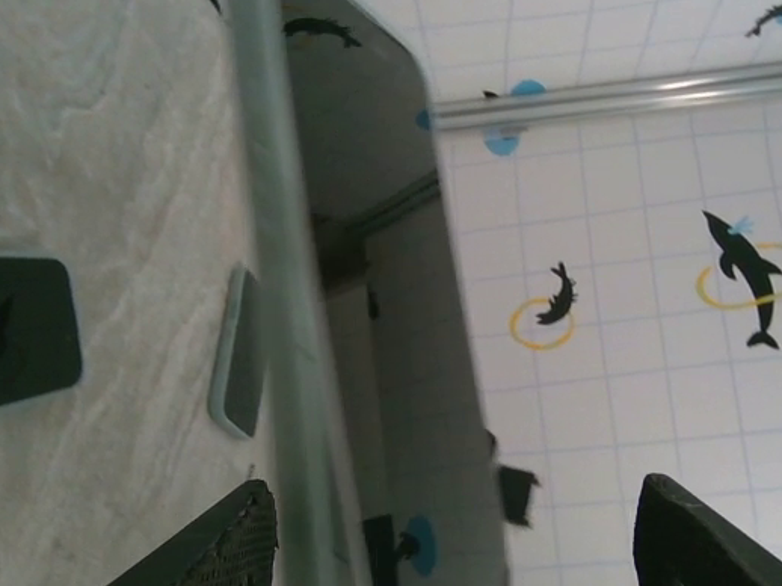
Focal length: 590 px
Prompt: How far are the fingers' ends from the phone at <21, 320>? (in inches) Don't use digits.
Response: Eleven inches

